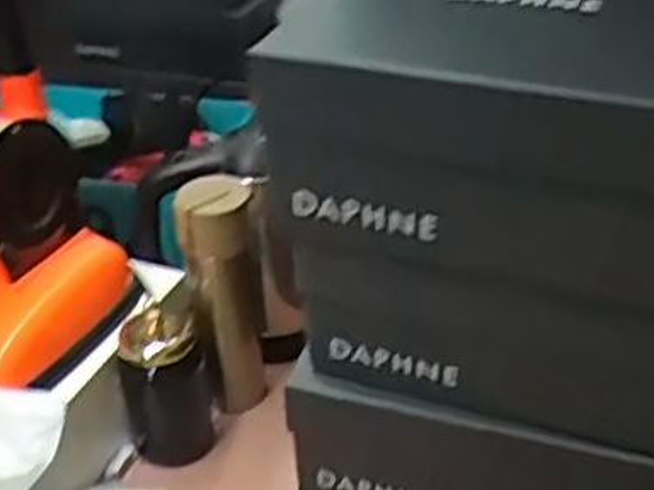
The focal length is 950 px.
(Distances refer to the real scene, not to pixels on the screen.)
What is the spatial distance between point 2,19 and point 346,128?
1.493ft

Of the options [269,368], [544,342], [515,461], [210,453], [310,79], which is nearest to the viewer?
[310,79]

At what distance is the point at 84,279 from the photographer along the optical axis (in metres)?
0.838

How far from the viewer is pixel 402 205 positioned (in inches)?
17.62

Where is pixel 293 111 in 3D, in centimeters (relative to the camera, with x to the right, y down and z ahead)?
(-1.5, -6.0, 43.2)

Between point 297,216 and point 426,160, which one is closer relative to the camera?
point 426,160

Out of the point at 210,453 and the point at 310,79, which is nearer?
the point at 310,79

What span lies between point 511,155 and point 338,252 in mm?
107

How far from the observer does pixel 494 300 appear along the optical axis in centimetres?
45.2

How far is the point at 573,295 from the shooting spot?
0.433 m

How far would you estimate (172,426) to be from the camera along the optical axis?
2.789 feet

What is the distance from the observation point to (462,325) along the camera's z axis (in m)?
0.473

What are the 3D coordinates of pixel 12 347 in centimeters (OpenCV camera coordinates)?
(-26.8, 8.7, 79.5)

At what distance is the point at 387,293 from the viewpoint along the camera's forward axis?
484 millimetres

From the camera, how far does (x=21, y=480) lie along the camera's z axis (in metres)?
0.708

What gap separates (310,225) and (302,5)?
857mm

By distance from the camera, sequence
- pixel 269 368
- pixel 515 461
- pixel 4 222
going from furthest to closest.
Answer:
pixel 269 368 → pixel 4 222 → pixel 515 461

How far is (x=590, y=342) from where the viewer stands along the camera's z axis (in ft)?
1.464

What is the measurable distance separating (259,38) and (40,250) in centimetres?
67.4

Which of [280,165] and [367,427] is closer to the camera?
[280,165]

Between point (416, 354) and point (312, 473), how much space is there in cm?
12.2

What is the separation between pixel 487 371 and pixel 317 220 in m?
0.117

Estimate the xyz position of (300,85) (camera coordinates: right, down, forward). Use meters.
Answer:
(-0.012, -0.069, 0.419)
